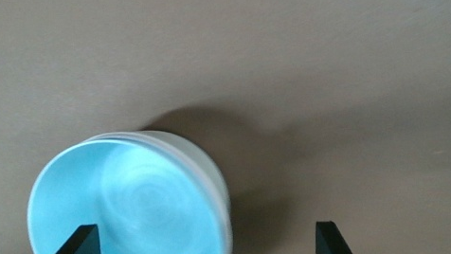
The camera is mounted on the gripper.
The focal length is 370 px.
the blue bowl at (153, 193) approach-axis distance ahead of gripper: 3.1 in
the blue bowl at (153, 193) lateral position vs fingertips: left by 1.6 in
